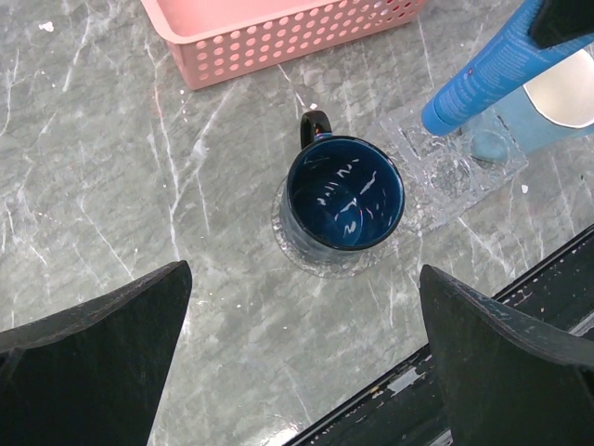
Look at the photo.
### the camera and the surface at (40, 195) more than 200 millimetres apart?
yes

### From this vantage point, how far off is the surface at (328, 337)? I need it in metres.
0.354 metres

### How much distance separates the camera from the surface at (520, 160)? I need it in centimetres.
35.9 centimetres

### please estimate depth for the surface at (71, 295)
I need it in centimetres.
33.4 centimetres

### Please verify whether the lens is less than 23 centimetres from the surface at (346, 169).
no

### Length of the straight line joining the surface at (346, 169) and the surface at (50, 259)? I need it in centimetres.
25.5 centimetres

